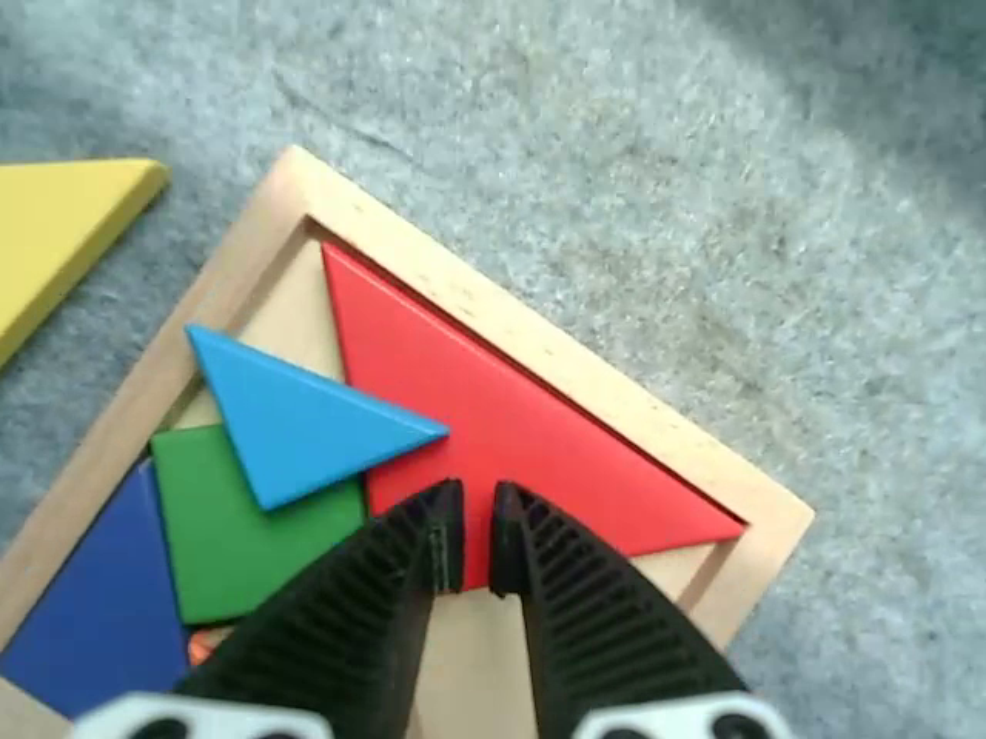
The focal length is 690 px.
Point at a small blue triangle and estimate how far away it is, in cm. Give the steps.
Pixel: (305, 431)
Opposite edges: (265, 508), (318, 377)
Size in the image = sqrt((318 - 265)^2 + (508 - 377)^2) = 141 px
Actual size ≈ 2.4 cm
Distance = focal length * actual size / size in the image = 690 * 2.4 / 141 = 11.7 cm
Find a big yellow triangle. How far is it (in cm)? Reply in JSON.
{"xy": [63, 208], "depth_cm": 12.4}
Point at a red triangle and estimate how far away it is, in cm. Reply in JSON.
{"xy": [405, 354], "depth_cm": 12.7}
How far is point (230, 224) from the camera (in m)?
0.134
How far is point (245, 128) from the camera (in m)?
0.134
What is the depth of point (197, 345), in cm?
12.0
